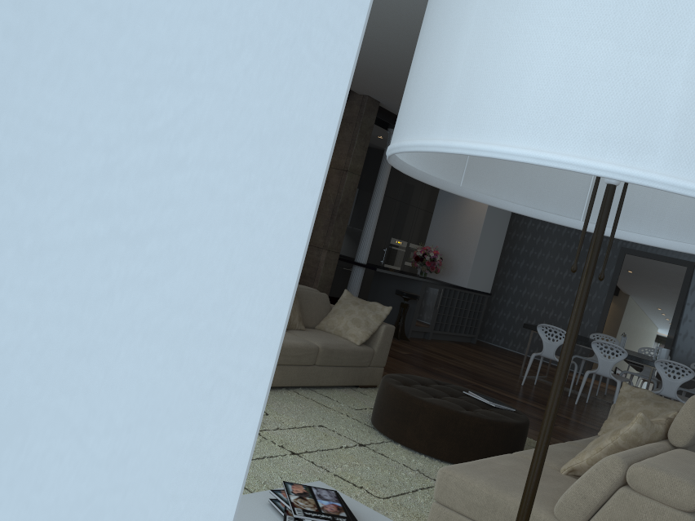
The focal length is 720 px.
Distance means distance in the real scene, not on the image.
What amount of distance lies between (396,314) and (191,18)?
1103 centimetres

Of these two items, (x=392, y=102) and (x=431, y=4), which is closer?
(x=431, y=4)

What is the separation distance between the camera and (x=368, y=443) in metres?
4.53

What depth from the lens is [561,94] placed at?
2.68ft

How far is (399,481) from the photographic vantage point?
3.96 metres

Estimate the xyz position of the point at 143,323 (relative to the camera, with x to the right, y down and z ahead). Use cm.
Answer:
(-6, 2, 23)

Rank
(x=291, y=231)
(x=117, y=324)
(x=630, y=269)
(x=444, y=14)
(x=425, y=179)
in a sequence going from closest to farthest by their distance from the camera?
(x=117, y=324) → (x=291, y=231) → (x=444, y=14) → (x=425, y=179) → (x=630, y=269)

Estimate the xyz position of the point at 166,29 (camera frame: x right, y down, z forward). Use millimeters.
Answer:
(-53, -68, 211)

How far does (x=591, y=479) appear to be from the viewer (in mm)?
2779

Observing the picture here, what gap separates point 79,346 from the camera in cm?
21

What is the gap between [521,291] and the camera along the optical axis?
13.4 metres

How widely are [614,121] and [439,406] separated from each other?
3945mm

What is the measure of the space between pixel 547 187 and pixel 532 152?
666 mm

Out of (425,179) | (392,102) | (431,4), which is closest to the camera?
(431,4)

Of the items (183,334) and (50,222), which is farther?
(183,334)

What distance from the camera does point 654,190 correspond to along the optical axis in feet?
4.62

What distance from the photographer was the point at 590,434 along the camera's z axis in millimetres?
7017

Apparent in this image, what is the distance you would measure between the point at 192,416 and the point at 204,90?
0.11m

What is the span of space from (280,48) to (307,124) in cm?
3

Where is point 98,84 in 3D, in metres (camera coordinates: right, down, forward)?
(-0.07, -0.05, 0.20)

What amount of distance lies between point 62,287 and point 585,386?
11449 mm

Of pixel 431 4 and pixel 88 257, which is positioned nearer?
pixel 88 257

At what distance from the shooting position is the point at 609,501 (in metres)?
2.75
